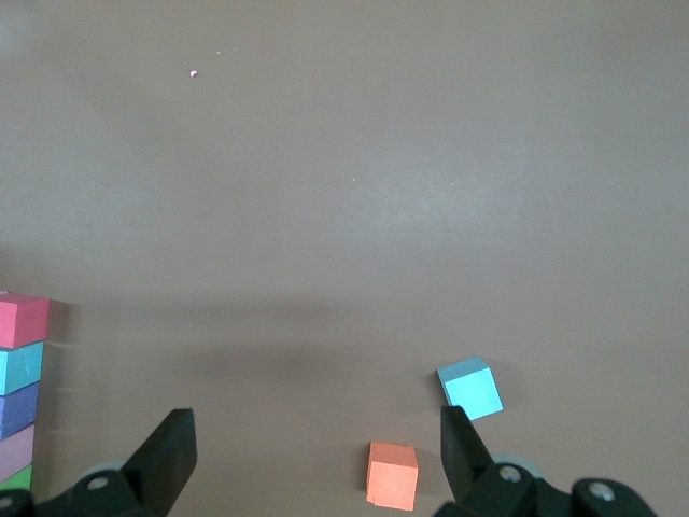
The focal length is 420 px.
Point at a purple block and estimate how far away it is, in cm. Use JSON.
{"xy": [17, 406], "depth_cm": 57.9}
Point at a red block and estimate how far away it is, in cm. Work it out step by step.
Pixel: (23, 311)
Endpoints: (24, 294), (24, 345)
Size in the image = 345 - 294 = 51 px
Physical size ≈ 7.1 cm
Distance from the camera = focal length * physical size / size in the image = 420 * 7.1 / 51 = 58.5 cm
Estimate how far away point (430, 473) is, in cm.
59.9
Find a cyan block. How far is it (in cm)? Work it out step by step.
Pixel: (467, 379)
Endpoints: (461, 362), (480, 417)
Size in the image = sqrt((480 - 461)^2 + (417 - 362)^2) = 58 px
Physical size ≈ 7.4 cm
Distance from the camera = focal length * physical size / size in the image = 420 * 7.4 / 58 = 53.6 cm
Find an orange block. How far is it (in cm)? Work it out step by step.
Pixel: (393, 467)
Endpoints: (368, 473), (417, 479)
Size in the image = sqrt((417 - 368)^2 + (479 - 473)^2) = 49 px
Physical size ≈ 6.5 cm
Distance from the camera = focal length * physical size / size in the image = 420 * 6.5 / 49 = 55.7 cm
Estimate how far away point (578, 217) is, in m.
0.576
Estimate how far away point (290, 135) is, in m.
0.585
